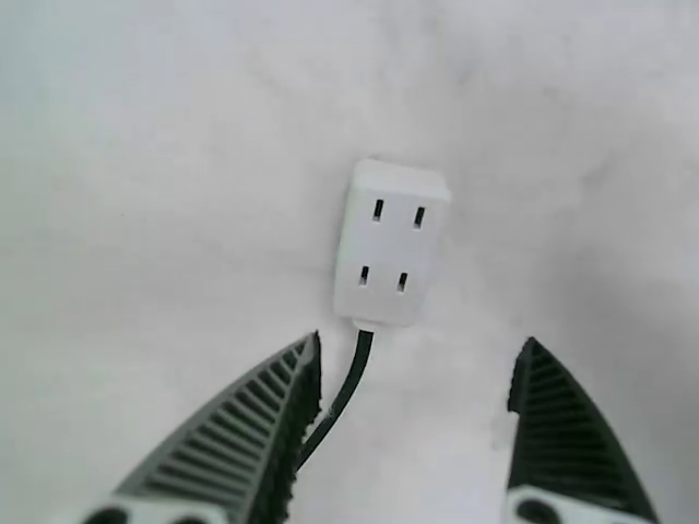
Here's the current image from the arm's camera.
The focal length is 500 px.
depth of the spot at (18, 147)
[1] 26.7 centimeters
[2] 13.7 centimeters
2
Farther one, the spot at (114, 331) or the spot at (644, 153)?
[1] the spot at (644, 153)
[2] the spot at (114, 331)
2
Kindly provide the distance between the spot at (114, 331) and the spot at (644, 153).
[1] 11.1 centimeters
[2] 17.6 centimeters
2
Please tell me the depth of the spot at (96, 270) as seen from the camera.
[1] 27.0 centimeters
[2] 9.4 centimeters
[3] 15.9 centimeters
3
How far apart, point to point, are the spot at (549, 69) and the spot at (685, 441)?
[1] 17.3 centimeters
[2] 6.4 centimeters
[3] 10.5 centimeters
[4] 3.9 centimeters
1
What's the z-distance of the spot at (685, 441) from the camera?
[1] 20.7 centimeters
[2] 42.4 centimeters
1
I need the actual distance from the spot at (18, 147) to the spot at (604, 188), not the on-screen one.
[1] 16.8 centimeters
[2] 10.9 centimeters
1
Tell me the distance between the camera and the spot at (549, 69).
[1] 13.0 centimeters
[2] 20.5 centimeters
1
